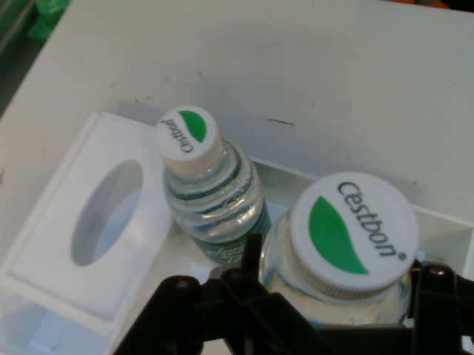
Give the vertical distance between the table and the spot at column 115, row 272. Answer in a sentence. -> Its height is 0.078 metres.
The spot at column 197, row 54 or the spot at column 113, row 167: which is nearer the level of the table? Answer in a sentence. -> It's the spot at column 197, row 54.
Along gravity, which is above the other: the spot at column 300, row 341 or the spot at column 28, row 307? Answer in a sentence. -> It's the spot at column 300, row 341.
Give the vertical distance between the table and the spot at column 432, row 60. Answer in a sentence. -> Its height is 0.000 metres.
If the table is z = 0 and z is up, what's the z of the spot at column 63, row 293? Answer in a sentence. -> It's 0.078 metres up.
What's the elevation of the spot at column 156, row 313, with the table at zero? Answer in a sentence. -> Its height is 0.260 metres.
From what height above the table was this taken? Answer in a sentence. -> The camera is at 0.375 metres.
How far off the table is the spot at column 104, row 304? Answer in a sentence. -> Its height is 0.078 metres.
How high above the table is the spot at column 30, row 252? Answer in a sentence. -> Its height is 0.079 metres.
